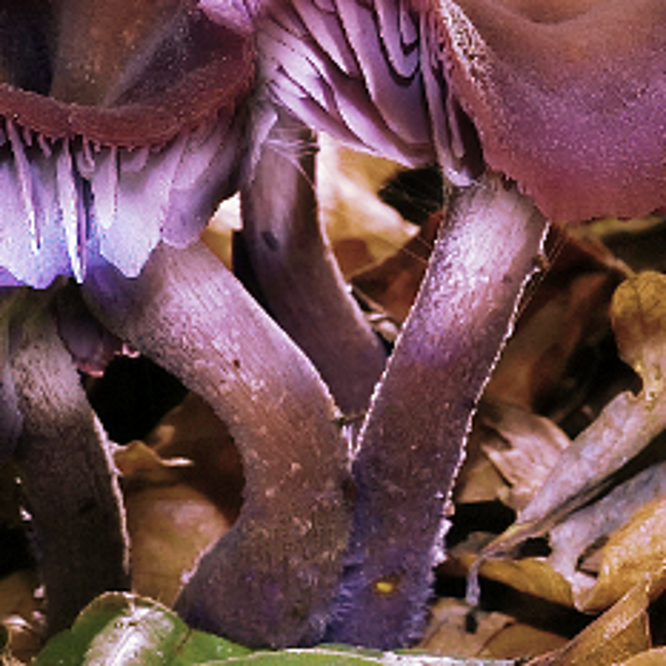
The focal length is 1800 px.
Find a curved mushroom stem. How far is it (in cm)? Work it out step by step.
Pixel: (430, 410)
Opposite edges: (361, 644), (504, 181)
Span in pixels = √((504 − 361)² + (644 − 181)²) = 485 px
Actual span ≈ 3.3 cm
Distance from the camera = focal length × actual span / span in pixels = 1800 × 3.3 / 485 = 12.2 cm
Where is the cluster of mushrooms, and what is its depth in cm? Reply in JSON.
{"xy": [215, 72], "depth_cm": 10.6}
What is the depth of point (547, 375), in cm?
13.7
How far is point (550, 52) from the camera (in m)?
0.11
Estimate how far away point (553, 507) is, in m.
0.12
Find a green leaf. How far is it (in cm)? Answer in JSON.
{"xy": [161, 658], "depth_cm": 11.2}
